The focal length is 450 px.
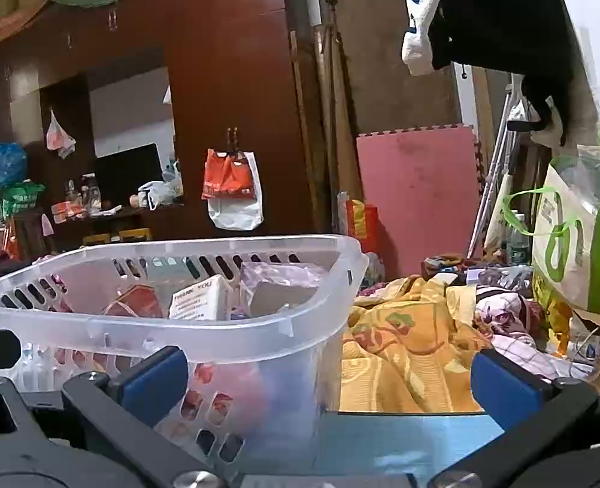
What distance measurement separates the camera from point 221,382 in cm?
20.1

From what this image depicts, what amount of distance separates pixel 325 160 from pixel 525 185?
1.277m

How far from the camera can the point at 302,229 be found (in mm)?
2403

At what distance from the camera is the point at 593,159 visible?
2.677 feet

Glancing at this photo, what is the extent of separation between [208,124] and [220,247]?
2.210 m

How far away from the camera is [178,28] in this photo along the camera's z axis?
234.2cm

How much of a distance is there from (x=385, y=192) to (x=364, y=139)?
0.340 metres

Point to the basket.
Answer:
(155, 318)

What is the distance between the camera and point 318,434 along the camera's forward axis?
254mm

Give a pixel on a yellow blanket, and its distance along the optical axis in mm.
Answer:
(407, 349), 801 mm

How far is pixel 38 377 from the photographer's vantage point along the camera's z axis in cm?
23.8

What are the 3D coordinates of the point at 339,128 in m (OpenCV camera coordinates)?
(0.229, -0.677, 2.565)

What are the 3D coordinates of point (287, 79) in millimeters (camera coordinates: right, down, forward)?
(-73, -867, 2255)

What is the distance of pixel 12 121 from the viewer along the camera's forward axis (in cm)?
284.8

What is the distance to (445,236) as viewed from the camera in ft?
8.411

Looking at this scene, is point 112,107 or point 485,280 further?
point 112,107

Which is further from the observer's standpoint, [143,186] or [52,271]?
[143,186]

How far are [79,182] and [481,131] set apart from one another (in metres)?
2.810

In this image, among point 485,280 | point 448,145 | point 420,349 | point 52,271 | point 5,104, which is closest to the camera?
point 52,271
